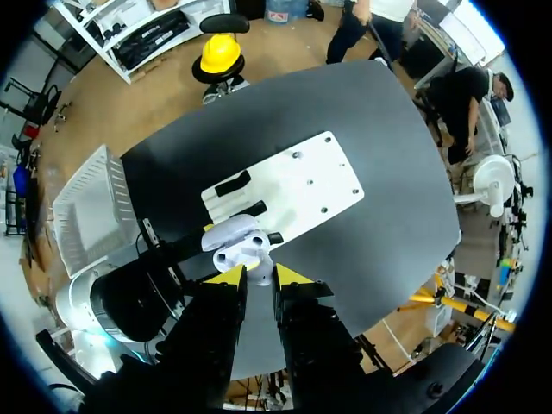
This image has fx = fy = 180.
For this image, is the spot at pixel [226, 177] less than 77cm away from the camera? Yep.
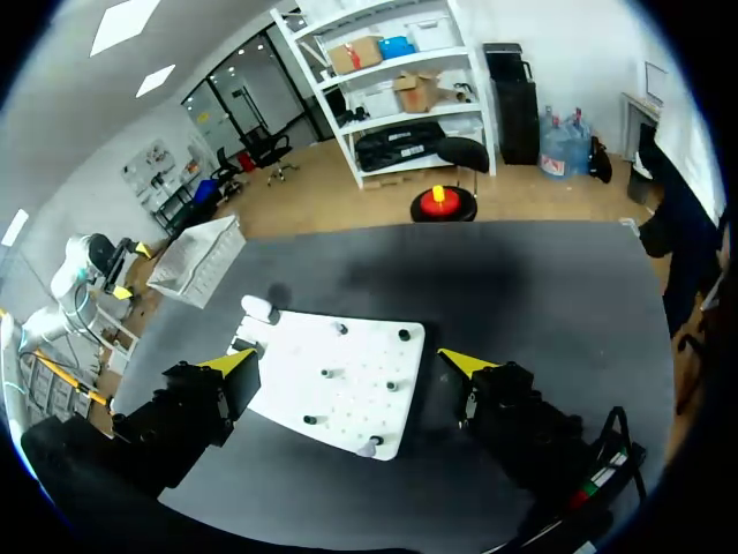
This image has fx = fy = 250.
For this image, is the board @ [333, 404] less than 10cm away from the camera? Nope.
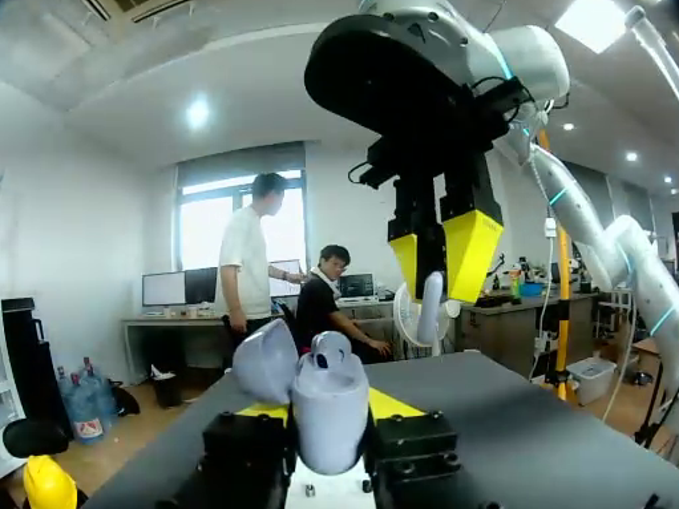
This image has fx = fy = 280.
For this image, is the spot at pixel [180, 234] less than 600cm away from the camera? Yep.
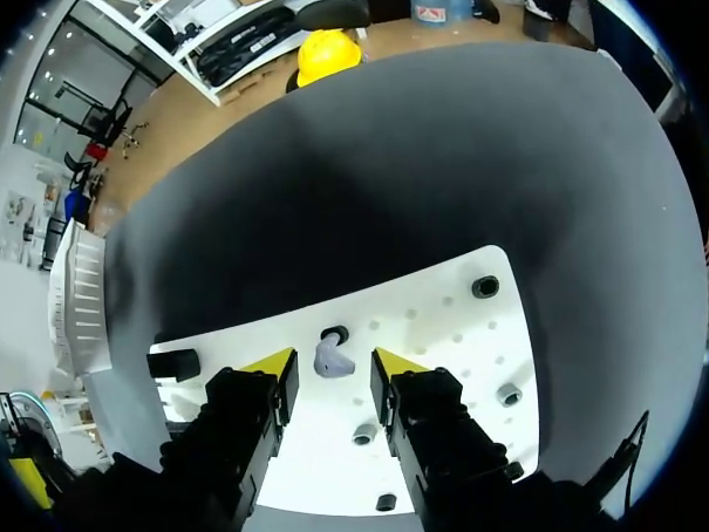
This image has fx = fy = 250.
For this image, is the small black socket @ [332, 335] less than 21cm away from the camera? Yep.
